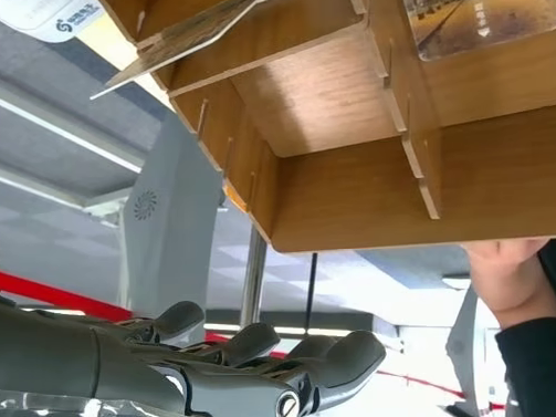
distance from camera to the spot at column 326, row 123 (cm) = 27.2
additional distance the spot at column 193, row 175 beyond the spot at column 367, row 133 (cm) = 116.9
camera depth of the spot at column 447, row 188 (cm) = 24.0
nearer item, the spot at column 52, row 106 vs the spot at column 342, row 106 = spot at column 342, row 106
the spot at column 469, row 82 observed depth (cm) = 23.1
